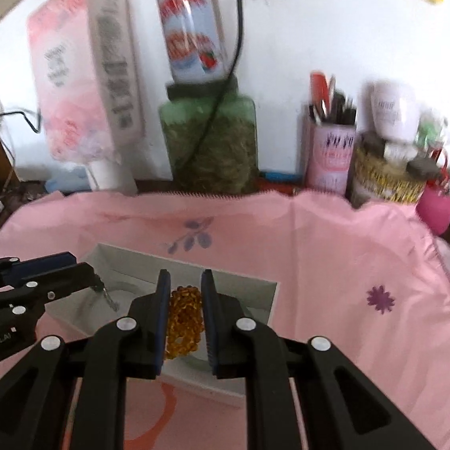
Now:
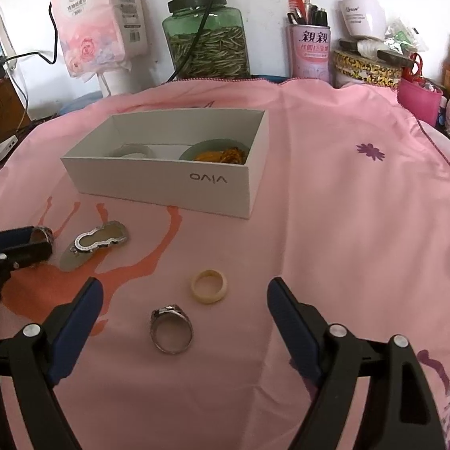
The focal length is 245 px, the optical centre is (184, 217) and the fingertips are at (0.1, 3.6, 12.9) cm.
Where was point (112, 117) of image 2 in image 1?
[99, 246]
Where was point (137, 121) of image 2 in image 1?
[126, 258]
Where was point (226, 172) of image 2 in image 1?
[224, 383]
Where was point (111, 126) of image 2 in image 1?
[98, 254]
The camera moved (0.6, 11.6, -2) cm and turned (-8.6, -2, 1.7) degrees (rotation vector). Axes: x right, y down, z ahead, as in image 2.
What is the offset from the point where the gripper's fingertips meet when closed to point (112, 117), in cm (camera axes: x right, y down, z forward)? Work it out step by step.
Same point in image 1: (99, 246)
Lens distortion: too large to triangulate
Depth by eye ≈ 27.2 cm
Right of the camera ≈ -8.8 cm
Down from the camera ≈ -12.1 cm
From the fingertips = (right, down, depth) - fingertips = (-8.8, -12.1, 27.2) - (0.1, 3.6, 12.9) = (-8.9, -15.7, 14.3) cm
If I closed now, would that point be between the fingertips? no
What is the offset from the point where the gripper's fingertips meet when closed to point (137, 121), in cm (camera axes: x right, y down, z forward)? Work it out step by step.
Same point in image 1: (126, 258)
Lens distortion: too large to triangulate
Depth by eye ≈ 26.3 cm
Right of the camera ≈ -5.4 cm
Down from the camera ≈ -11.1 cm
From the fingertips = (right, down, depth) - fingertips = (-5.4, -11.1, 26.3) - (0.1, 3.6, 12.9) = (-5.5, -14.7, 13.4) cm
If I closed now, would that point be between the fingertips? no
